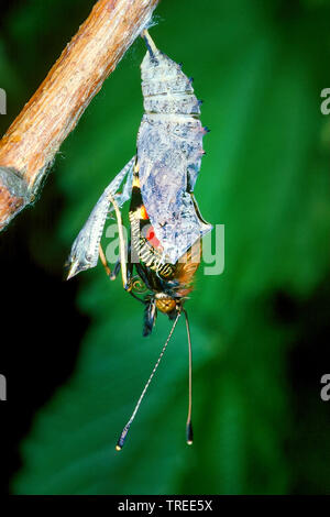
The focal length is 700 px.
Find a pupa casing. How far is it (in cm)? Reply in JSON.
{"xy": [171, 154], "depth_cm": 7.1}
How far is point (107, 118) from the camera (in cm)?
9.7
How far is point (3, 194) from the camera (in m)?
0.067
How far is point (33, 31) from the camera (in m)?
0.098
